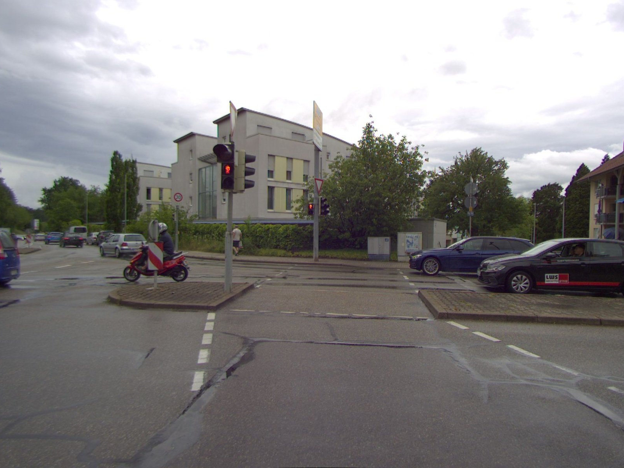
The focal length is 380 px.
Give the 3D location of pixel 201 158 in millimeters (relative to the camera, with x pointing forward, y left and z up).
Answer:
(46754, 13278, 8727)

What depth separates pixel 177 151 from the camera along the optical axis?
50539 mm

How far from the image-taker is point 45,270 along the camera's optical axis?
11.0 metres

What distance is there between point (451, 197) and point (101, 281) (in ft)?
121

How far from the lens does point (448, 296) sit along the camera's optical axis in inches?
297

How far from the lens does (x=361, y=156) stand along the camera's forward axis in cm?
1966

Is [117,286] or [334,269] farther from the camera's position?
[334,269]

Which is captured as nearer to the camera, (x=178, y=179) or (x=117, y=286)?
(x=117, y=286)

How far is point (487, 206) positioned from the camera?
40.2 metres

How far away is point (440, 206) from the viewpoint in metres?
42.8

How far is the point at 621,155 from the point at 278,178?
33.5 m

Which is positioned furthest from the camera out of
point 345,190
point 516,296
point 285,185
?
point 285,185

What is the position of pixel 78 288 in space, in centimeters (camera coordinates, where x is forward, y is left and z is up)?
(795, 474, -107)

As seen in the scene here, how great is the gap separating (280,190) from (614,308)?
103ft

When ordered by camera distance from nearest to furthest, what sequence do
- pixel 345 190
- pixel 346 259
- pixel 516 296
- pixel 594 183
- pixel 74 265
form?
1. pixel 516 296
2. pixel 74 265
3. pixel 346 259
4. pixel 345 190
5. pixel 594 183

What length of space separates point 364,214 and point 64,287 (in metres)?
14.4

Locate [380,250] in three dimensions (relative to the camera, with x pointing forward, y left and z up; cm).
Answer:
(1917, -343, -82)

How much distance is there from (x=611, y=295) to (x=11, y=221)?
14.0 meters

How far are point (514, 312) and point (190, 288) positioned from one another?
5999 millimetres

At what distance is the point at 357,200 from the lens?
65.5 ft

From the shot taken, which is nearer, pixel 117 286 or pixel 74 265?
pixel 117 286

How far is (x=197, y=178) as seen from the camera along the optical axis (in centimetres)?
4658

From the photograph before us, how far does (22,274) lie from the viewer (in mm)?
10078
